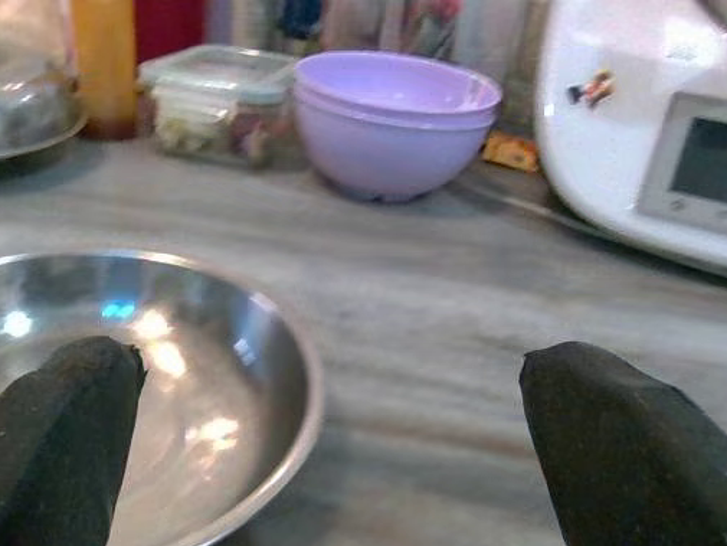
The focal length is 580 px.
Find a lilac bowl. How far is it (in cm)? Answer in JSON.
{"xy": [395, 118], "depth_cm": 34.0}
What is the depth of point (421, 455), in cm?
19.9
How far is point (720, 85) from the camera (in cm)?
32.9
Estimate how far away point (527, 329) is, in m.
0.28
